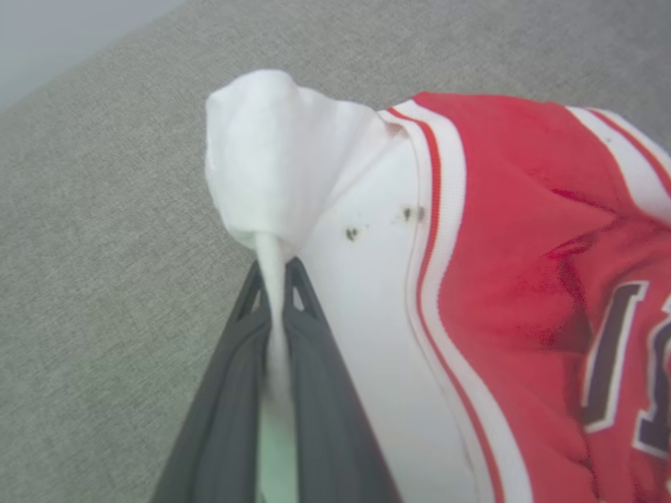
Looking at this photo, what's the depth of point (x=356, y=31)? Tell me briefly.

Somewhere near 208 mm.

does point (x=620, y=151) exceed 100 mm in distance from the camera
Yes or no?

Yes.

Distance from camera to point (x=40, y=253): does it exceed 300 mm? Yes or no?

No.

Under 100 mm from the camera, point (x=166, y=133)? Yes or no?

No.

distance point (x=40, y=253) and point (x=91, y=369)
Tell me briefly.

roughly 69 mm

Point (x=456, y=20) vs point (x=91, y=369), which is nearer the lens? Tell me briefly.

Point (x=91, y=369) is nearer the lens.

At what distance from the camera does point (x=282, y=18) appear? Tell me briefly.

Maybe 214 mm.

